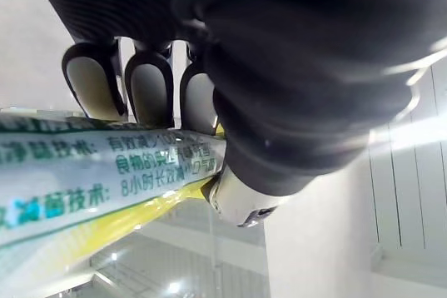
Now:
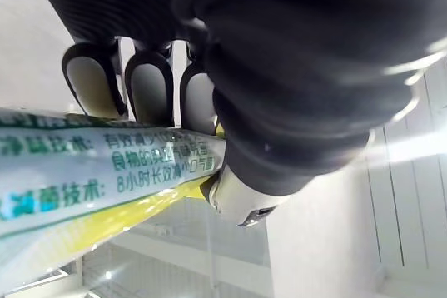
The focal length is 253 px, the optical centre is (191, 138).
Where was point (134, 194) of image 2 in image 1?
on the gripper
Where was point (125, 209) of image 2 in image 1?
on the gripper
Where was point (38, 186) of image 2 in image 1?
moved
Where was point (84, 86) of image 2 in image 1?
on the gripper
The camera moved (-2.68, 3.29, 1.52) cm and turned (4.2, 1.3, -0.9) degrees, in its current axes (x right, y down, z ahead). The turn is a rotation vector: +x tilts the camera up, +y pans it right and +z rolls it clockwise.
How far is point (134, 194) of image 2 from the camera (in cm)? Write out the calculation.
Same point in image 1: it moves with the camera, so can't triangulate
Estimated depth ≈ 7.2 cm
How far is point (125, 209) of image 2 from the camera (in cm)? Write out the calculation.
Same point in image 1: it moves with the camera, so can't triangulate
Estimated depth ≈ 7.0 cm
